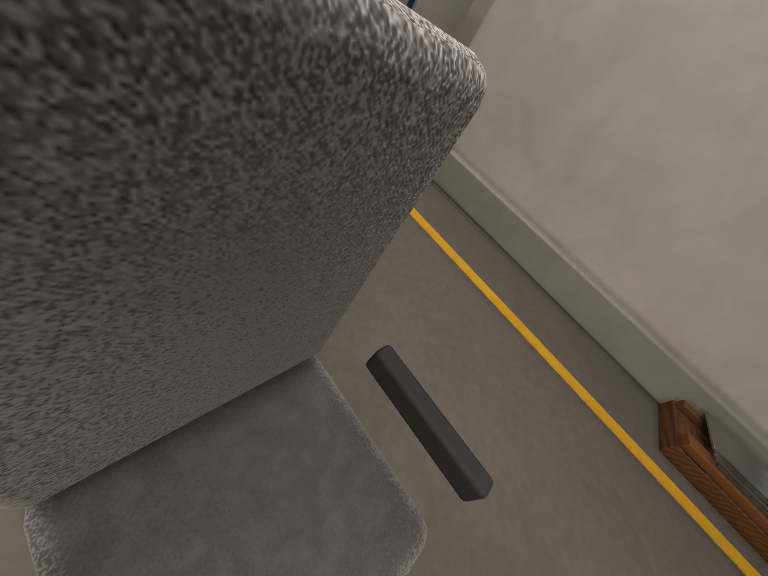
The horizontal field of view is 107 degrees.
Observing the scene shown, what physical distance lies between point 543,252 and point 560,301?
1.558 feet

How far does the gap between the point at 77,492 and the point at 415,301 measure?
4.989 ft

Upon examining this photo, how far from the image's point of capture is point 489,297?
2154 mm

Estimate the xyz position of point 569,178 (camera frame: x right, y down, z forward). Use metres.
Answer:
(1.550, -0.915, 2.382)

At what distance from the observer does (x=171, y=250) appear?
174mm

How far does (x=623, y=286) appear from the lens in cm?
234.7

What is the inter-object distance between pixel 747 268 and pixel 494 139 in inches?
79.67

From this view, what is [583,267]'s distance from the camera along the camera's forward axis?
2.494 m

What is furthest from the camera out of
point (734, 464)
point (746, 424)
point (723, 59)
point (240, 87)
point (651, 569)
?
point (746, 424)

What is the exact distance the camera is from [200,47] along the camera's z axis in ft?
0.363

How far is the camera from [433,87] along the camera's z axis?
0.207m

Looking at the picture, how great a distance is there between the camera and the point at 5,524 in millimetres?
642

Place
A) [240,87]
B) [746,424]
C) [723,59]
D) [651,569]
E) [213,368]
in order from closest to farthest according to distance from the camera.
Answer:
[240,87] < [213,368] < [651,569] < [723,59] < [746,424]

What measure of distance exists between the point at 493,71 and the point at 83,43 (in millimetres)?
3233

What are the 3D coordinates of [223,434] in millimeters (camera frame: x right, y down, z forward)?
(-261, 238, 463)

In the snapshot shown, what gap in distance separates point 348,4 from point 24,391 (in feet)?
0.997

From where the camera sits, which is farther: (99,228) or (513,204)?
(513,204)

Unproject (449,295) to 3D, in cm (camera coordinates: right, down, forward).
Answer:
(44.9, 5.1, 195.5)

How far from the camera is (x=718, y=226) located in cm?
192.0

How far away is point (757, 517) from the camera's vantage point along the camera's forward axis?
173.0 centimetres

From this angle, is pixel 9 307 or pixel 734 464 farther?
pixel 734 464

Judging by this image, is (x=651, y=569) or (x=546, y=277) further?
(x=546, y=277)

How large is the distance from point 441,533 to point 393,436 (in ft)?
1.163
